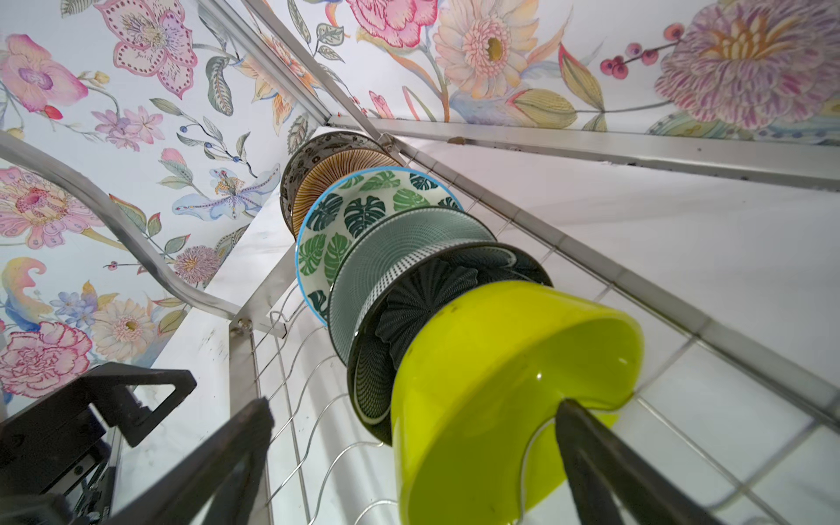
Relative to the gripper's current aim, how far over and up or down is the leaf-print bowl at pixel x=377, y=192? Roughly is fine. Jog 23 millimetres to the left and 36 millimetres up.
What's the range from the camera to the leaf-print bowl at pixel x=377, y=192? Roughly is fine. It's roughly 188 millimetres from the lens.
